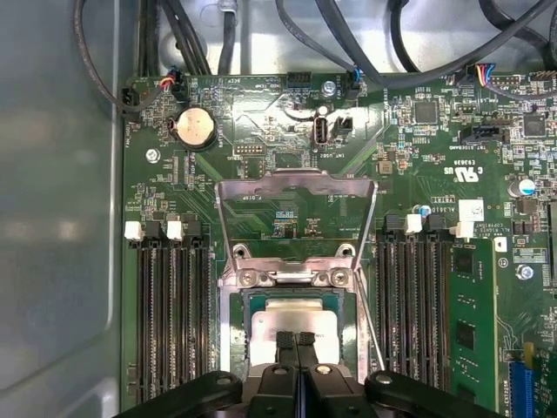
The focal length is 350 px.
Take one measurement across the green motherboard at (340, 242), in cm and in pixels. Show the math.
Actual size ~ 14.6 cm
Opposite edges: (338, 356), (344, 74)
Size in pixels = sqrt((344 - 338)**2 + (356 - 74)**2) = 282 px
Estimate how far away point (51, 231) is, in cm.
13.0
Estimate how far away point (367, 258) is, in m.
0.180
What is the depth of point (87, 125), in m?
0.155
